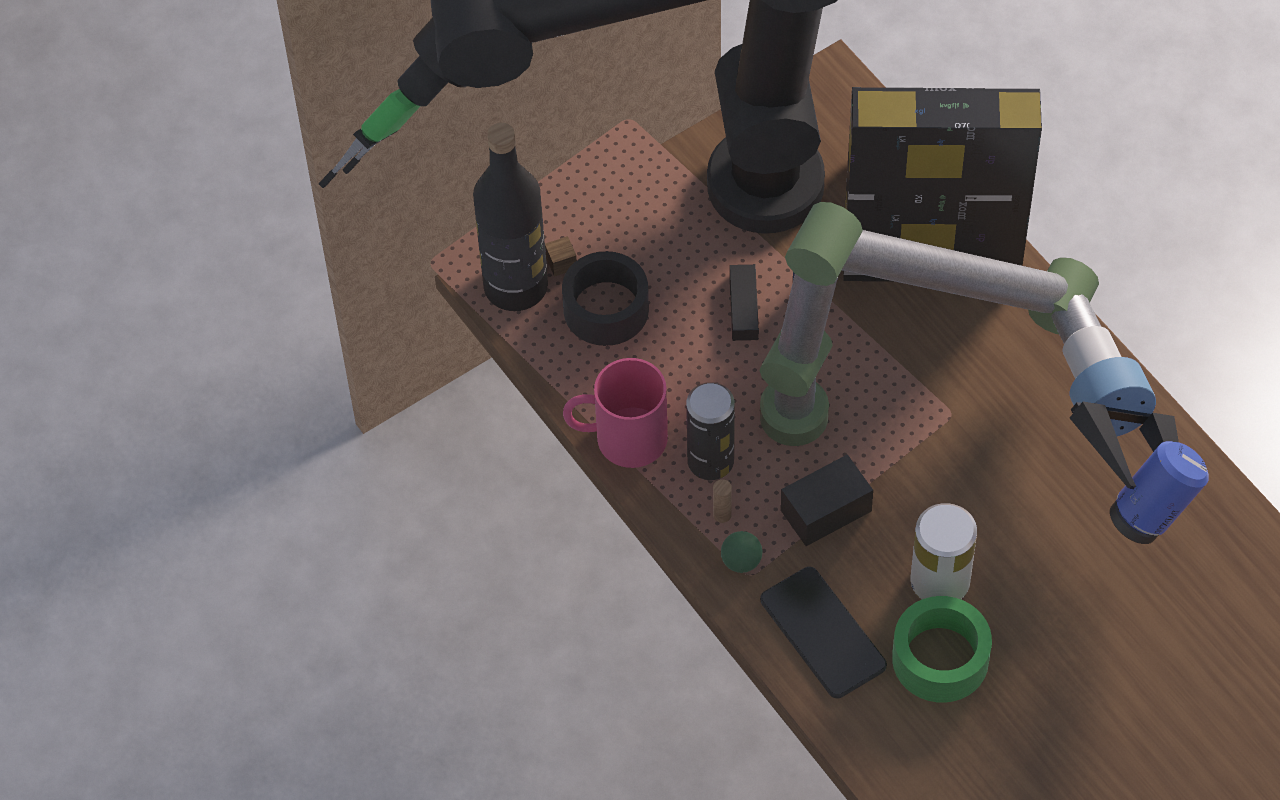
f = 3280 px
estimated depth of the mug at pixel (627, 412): 3.7 m
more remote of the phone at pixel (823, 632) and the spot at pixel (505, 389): The spot at pixel (505, 389)
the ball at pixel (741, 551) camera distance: 3.6 m
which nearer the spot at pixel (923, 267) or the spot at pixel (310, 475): The spot at pixel (923, 267)
